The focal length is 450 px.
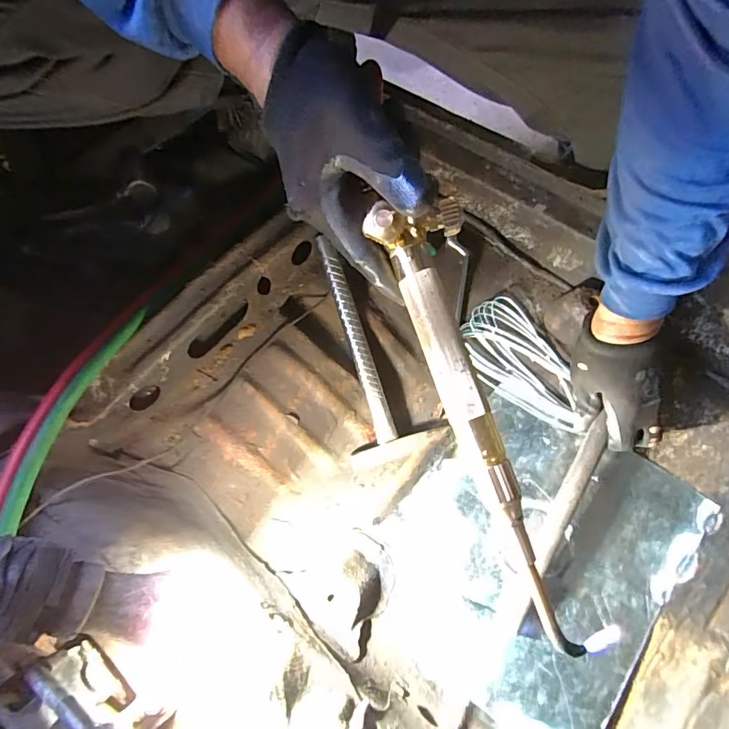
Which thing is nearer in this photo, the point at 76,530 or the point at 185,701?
the point at 185,701

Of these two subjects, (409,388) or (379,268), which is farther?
(409,388)

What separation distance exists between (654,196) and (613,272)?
0.072m

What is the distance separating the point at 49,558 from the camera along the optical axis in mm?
252

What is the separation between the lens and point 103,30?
1.155ft

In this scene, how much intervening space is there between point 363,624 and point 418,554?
3.84 inches

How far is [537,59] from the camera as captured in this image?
417 millimetres

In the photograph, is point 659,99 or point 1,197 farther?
point 1,197

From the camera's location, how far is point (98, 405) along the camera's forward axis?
1.505 ft

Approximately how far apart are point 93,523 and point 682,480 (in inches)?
23.25

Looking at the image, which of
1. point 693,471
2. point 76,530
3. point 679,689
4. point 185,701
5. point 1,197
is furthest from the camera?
point 1,197

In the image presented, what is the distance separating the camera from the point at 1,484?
1.171 feet

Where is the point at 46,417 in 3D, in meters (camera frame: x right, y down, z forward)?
(-0.271, 0.046, 0.391)

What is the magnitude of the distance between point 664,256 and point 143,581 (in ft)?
1.488

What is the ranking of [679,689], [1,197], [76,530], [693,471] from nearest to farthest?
[76,530]
[679,689]
[693,471]
[1,197]

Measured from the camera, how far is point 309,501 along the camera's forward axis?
506 mm

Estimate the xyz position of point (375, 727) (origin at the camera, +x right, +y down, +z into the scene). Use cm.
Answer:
(0.9, 28.7, 35.1)

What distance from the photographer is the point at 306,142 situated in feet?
0.896

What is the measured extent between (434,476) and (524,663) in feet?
0.672

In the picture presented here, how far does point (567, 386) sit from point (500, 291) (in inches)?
5.69

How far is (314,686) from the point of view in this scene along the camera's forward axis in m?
0.352

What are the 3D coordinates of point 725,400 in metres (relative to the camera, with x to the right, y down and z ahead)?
(0.407, 0.041, 0.506)

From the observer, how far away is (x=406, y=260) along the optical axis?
11.82 inches
